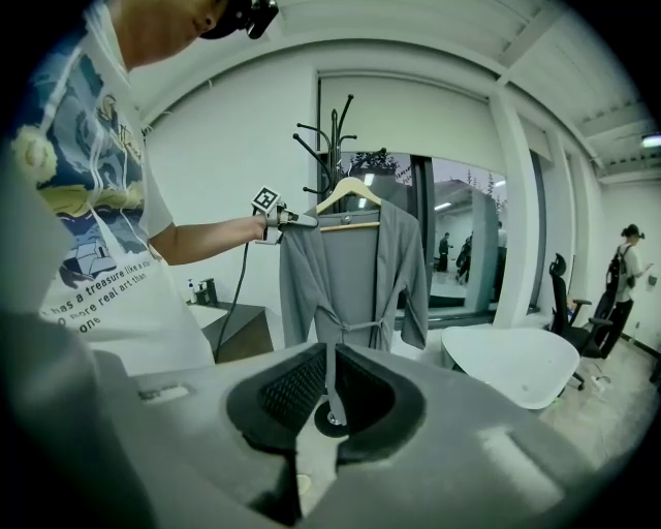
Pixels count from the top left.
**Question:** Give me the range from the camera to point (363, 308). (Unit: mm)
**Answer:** Along the camera's viewing axis, point (363, 308) is 467mm out.

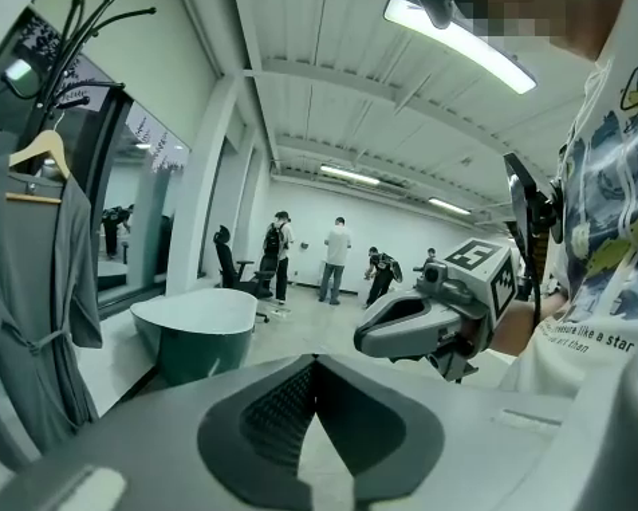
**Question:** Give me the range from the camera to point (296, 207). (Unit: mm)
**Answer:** Along the camera's viewing axis, point (296, 207) is 4197mm out.

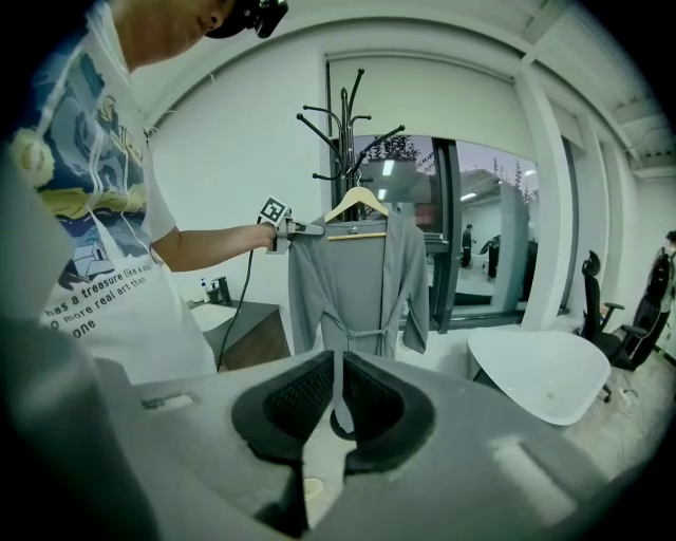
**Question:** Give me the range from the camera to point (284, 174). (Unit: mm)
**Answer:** Along the camera's viewing axis, point (284, 174) is 710mm out.

